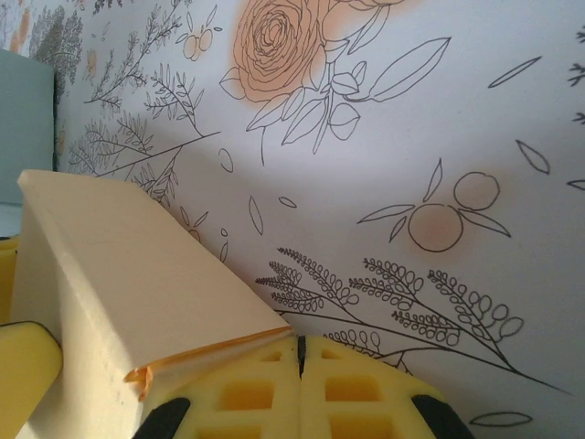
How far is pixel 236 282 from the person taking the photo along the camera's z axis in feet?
0.35

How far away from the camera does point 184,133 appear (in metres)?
0.14

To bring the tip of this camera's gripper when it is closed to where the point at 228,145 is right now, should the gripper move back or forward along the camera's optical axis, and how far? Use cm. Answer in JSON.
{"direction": "forward", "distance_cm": 3.0}

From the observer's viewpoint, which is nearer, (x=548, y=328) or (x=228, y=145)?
(x=548, y=328)

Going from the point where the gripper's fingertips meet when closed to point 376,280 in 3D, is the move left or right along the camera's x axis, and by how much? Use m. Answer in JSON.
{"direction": "right", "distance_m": 0.018}

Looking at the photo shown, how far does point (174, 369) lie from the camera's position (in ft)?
0.23

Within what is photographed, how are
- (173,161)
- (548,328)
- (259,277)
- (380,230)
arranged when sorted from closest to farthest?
(548,328)
(380,230)
(259,277)
(173,161)

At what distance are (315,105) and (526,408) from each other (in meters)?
0.08

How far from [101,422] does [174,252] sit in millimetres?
45

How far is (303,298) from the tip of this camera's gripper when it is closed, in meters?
0.01

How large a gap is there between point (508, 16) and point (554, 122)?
0.02 m

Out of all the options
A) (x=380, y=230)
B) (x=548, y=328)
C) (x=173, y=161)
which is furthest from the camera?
(x=173, y=161)

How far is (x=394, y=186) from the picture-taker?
0.273ft

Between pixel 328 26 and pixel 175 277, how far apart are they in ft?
0.26

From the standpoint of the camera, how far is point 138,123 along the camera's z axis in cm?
16.7

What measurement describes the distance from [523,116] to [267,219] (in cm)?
7.0

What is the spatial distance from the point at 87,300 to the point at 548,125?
0.10 m

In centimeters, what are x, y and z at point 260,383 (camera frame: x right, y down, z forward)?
(-0.7, 3.3, 7.1)

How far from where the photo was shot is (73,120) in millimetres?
225

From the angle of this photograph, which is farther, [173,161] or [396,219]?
[173,161]

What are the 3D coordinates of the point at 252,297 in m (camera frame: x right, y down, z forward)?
(-0.012, 0.022, 0.101)

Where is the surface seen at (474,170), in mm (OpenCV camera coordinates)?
(36, -10, 72)

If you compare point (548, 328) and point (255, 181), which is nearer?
point (548, 328)

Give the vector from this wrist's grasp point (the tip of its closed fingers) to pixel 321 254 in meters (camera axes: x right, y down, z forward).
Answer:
(0.006, -0.026, 0.003)

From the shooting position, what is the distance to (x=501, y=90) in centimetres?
6.9

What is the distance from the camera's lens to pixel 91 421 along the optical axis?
0.08 meters

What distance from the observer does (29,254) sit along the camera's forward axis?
113 mm
